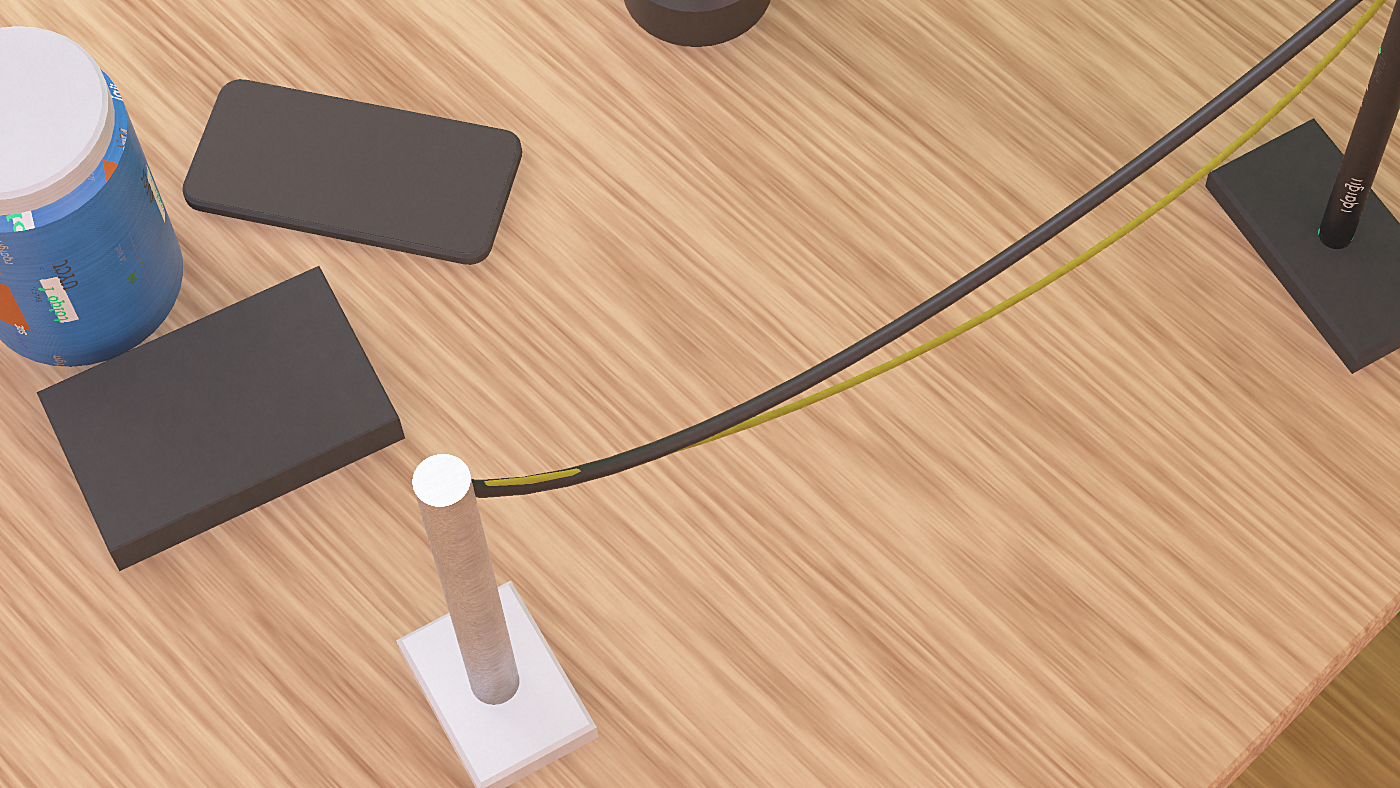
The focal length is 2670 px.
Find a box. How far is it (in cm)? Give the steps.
Location: (220, 417)
Endpoints: (77, 482), (362, 349)
Span in the image = √((362 - 77)² + (482 - 349)²) = 315 px
True span ≈ 12.9 cm
Distance from the camera = focal length × true span / span in the image = 2670 × 12.9 / 315 = 109.3 cm
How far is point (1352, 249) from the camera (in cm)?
114.1
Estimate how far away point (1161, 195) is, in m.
1.174
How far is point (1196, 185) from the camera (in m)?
1.175
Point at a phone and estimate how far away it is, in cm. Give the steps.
Location: (354, 171)
Endpoints: (201, 140), (506, 201)
Span in the image = √((506 - 201)² + (201 - 140)²) = 311 px
True span ≈ 14.2 cm
Distance from the camera = focal length × true span / span in the image = 2670 × 14.2 / 311 = 121.9 cm
